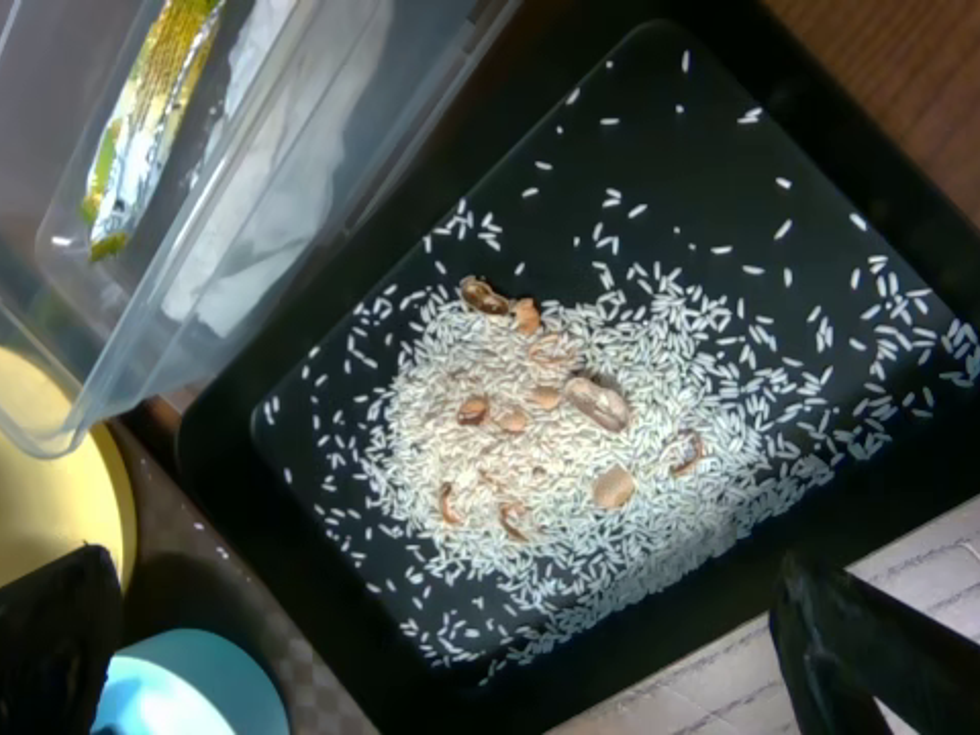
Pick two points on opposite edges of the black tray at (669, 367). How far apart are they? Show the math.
True span ~ 28.1 cm
Opposite edges: (343, 681), (896, 151)
Span in the image = sqrt((896 - 343)**2 + (681 - 151)**2) = 766 px
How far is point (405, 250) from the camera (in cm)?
27.0
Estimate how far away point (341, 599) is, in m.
0.301
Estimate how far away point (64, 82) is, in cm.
27.1
